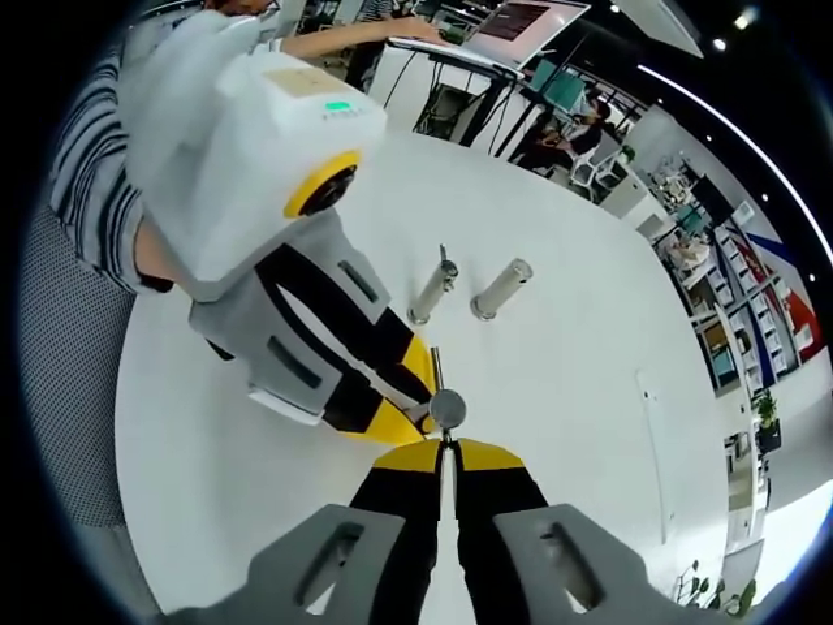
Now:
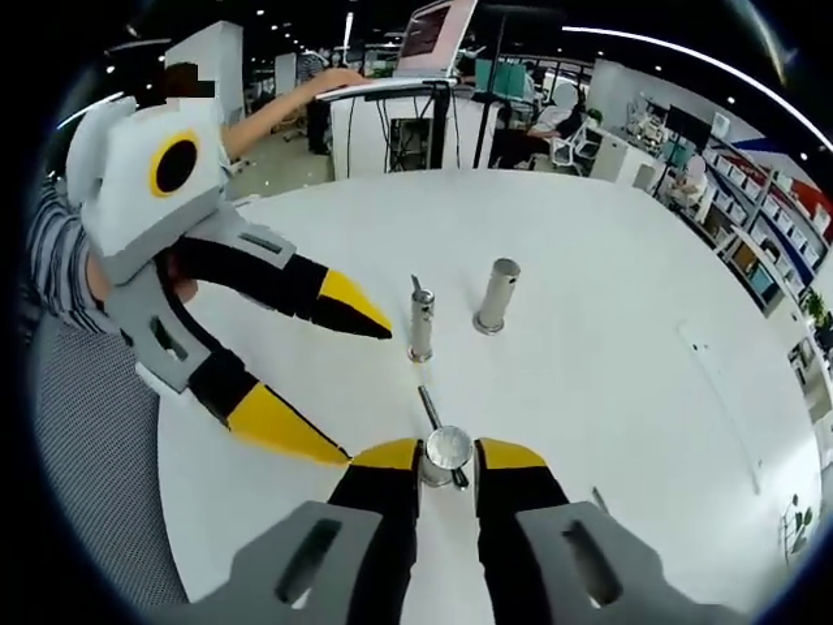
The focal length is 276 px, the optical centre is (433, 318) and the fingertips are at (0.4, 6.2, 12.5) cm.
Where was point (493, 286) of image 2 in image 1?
[503, 279]
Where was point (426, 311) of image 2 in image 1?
[447, 283]
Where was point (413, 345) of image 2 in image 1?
[414, 307]
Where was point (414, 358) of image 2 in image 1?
[412, 319]
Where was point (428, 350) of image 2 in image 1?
[427, 316]
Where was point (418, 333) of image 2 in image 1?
[426, 299]
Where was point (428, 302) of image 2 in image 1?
[452, 275]
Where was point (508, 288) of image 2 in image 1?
[515, 286]
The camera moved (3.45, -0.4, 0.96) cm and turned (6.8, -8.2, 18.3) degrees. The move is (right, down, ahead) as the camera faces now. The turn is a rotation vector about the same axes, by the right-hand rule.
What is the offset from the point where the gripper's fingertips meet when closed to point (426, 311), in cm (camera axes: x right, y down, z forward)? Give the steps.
Same point in image 1: (447, 283)
Lens distortion: small
Corrected for the turn = (447, 283) rotated by (-6.8, 8.2, -18.3) degrees = (480, 306)
Parallax in x = 480 − 426 = 54 px
Pixels from centre = 480 − 433 = 47 px
Depth = (focal length × move right − pixels from centre × move ahead) / parallax = (276 × 3.45 − 47 × 0.96) / 54 = (952.2 − 45.12) / 54 = 907.08 / 54 = 16.8 cm
Right of the camera = (x − centre x) × depth / focal length = (426 − 433) × 16.8 / 276 = -0.4 cm
Down from the camera = (y − centre y) × depth / focal length = (311 − 318) × 16.8 / 276 = -0.4 cm
Offset = (right, down, depth) − fingertips = (-0.4, -0.4, 16.8) − (0.4, 6.2, 12.5) = (-0.8, -6.6, 4.3) cm
If I closed now, would that point be between the fingertips? no
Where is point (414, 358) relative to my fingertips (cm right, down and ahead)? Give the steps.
Same point in image 1: (412, 319)
Lens distortion: small
Corrected for the turn = (412, 319) rotated by (-6.8, 8.2, -18.3) degrees = (458, 352)
Parallax in x = 458 − 414 = 44 px
Pixels from centre = 458 − 433 = 25 px
Depth = (focal length × move right − pixels from centre × move ahead) / parallax = (276 × 3.45 − 25 × 0.96) / 44 = (952.2 − 24) / 44 = 928.2 / 44 = 21.1 cm
Right of the camera = (x − centre x) × depth / focal length = (414 − 433) × 21.1 / 276 = -1.5 cm
Down from the camera = (y − centre y) × depth / focal length = (358 − 318) × 21.1 / 276 = 3.1 cm
Offset = (right, down, depth) − fingertips = (-1.5, 3.1, 21.1) − (0.4, 6.2, 12.5) = (-1.9, -3.1, 8.6) cm
If I closed now, would that point be between the fingertips? no
